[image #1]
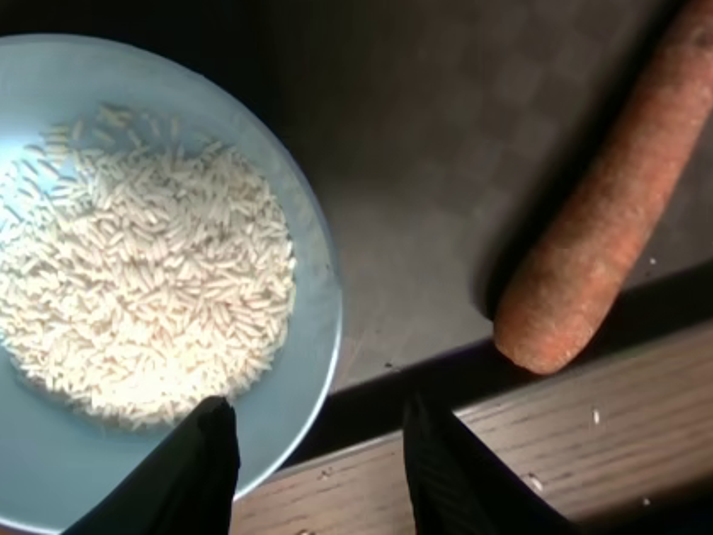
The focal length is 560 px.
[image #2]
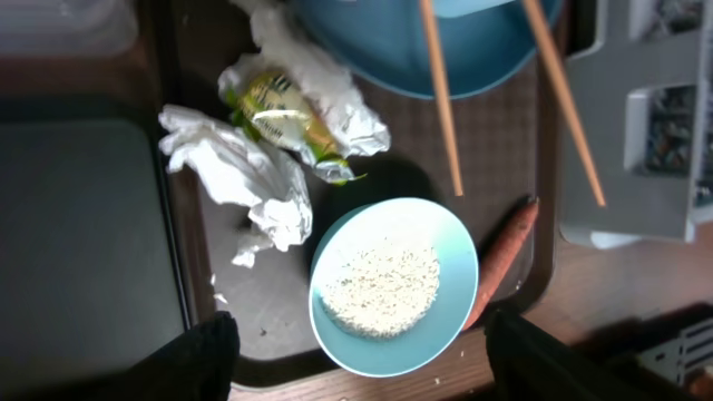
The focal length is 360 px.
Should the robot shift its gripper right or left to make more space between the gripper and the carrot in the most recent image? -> left
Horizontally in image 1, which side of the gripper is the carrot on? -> right
